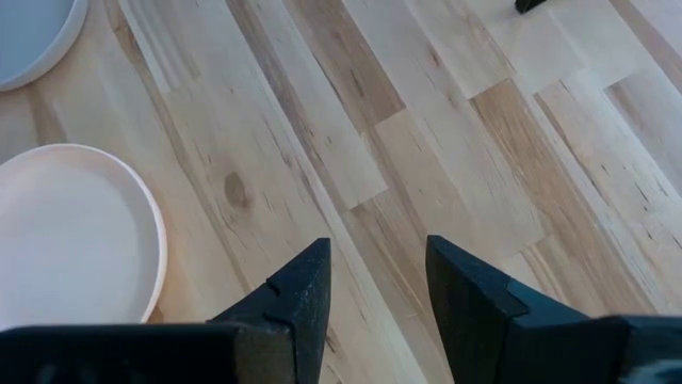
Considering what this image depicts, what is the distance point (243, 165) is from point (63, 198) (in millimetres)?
164

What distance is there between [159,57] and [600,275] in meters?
0.40

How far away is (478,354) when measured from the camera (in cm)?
7.2

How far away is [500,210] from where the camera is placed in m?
0.26

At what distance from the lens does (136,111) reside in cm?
30.2

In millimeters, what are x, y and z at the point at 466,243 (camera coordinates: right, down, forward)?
(89, 38, 258)

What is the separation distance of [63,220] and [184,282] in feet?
0.41

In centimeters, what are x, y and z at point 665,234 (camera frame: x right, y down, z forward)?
(22.7, 3.0, 24.4)

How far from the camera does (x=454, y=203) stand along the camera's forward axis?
0.26 meters

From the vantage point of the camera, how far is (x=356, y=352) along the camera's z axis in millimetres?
256

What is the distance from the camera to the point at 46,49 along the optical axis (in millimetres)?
298

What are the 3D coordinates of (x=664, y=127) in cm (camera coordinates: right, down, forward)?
(23.4, -4.8, 25.3)

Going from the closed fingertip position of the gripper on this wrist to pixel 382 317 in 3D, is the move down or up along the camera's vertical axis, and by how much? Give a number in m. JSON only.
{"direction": "down", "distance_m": 0.074}

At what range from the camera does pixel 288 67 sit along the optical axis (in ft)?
0.96

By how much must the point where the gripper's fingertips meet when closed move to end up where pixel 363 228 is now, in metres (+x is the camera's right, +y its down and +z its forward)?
(0.003, 0.009, 0.158)

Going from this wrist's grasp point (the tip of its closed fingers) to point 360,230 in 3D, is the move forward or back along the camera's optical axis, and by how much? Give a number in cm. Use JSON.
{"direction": "forward", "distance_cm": 15.8}

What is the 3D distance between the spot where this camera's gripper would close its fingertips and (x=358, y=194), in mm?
163

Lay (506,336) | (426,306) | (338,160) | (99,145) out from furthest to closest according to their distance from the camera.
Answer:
(99,145), (338,160), (426,306), (506,336)

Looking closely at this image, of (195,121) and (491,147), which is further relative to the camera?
(195,121)

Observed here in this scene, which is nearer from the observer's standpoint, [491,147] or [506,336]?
[506,336]

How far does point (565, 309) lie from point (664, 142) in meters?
0.28

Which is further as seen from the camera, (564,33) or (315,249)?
(564,33)

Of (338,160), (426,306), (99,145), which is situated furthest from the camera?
(99,145)

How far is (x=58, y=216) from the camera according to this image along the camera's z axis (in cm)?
29.5

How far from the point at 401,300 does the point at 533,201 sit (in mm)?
123

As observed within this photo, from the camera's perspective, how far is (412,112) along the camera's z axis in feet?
0.90
